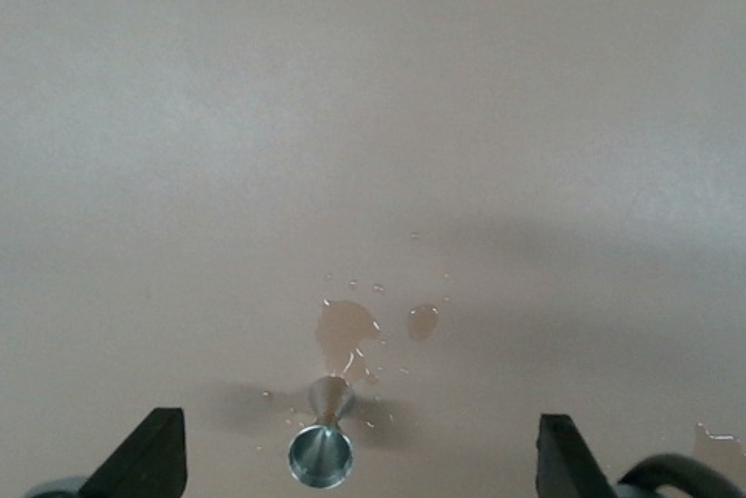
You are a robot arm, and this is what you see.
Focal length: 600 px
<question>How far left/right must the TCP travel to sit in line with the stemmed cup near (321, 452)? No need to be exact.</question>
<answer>Relative to the jaws, the side-to-side position of the stemmed cup near (321, 452) is 5 cm to the left.</answer>
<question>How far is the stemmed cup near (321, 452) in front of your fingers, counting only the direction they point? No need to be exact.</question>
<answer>Depth-wise, along the approach, the stemmed cup near (321, 452) lies in front of the fingers by 27 cm.</answer>
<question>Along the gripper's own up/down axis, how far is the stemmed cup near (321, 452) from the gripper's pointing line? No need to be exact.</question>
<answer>In the eye-in-hand camera, the up/down gap between the gripper's aim and the stemmed cup near (321, 452) is 14 cm down.</answer>
